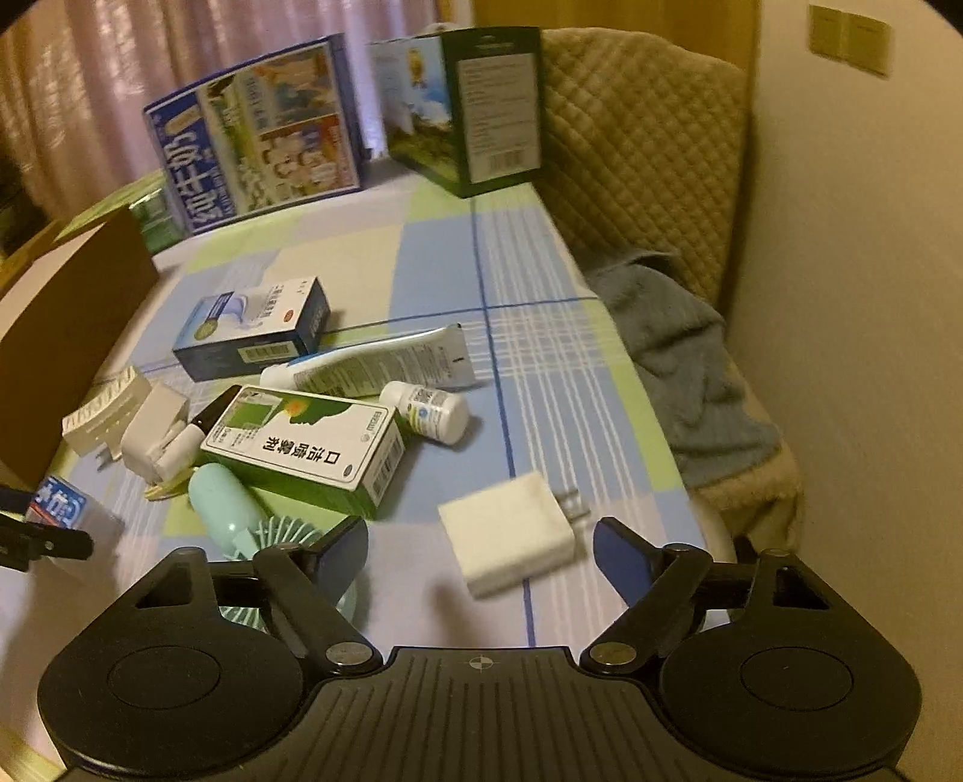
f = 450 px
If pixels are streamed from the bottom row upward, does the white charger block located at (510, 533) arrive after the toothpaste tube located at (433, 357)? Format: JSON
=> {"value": "no"}
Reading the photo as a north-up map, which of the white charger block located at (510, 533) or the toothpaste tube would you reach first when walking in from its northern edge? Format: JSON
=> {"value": "the toothpaste tube"}
